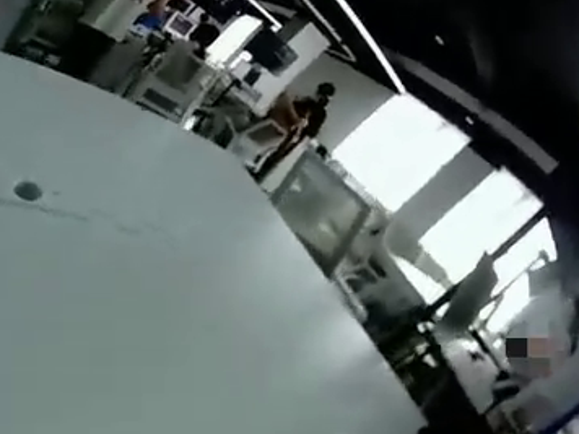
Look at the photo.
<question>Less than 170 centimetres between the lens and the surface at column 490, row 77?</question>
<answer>no</answer>
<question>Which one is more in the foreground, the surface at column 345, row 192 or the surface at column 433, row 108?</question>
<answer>the surface at column 345, row 192</answer>
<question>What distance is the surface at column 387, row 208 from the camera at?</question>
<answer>approx. 499 centimetres</answer>
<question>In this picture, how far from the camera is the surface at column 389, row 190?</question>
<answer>approx. 506 centimetres</answer>
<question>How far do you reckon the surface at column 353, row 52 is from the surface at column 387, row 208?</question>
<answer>approx. 305 centimetres</answer>
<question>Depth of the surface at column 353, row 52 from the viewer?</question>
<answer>approx. 576 centimetres</answer>
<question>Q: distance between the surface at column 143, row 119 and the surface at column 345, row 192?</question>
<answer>approx. 92 centimetres</answer>
